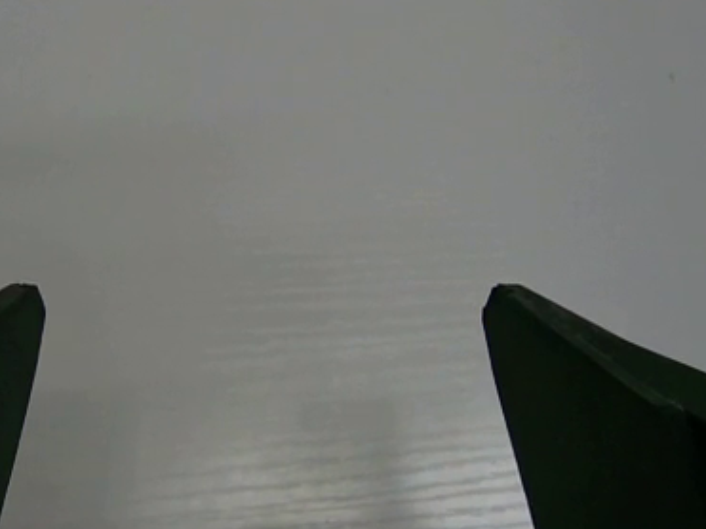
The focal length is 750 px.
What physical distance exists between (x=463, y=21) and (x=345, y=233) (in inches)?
3.92

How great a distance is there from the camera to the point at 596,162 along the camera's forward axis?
264 mm

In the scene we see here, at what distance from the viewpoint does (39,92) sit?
24.8 cm

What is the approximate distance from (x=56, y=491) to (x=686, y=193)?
0.221 m

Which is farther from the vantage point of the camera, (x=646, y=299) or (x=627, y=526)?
(x=646, y=299)

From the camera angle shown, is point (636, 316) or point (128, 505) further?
point (636, 316)

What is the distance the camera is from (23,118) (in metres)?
0.243

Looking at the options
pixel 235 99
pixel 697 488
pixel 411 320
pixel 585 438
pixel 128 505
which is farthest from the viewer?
pixel 235 99

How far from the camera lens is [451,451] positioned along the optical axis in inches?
8.76

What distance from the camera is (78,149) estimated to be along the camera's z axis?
0.793 ft

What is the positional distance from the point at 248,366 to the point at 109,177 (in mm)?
78

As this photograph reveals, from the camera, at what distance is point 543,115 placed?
0.882 feet

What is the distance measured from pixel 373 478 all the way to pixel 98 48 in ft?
0.567

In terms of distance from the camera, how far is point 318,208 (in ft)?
0.804

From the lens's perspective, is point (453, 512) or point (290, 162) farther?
point (290, 162)

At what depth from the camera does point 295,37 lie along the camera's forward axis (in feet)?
0.881

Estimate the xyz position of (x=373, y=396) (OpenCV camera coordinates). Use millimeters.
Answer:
(6, 38, 225)

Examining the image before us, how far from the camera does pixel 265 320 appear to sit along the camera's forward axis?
0.752ft

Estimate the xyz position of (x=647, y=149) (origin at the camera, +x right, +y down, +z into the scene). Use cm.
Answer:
(10.2, -4.1, 26.9)

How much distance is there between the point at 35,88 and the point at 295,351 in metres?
0.129

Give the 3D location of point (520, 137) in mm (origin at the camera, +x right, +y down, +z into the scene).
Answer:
(58, -44, 264)

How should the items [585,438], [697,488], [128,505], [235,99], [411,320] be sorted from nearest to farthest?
[697,488], [585,438], [128,505], [411,320], [235,99]

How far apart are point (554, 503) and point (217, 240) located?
5.62 inches
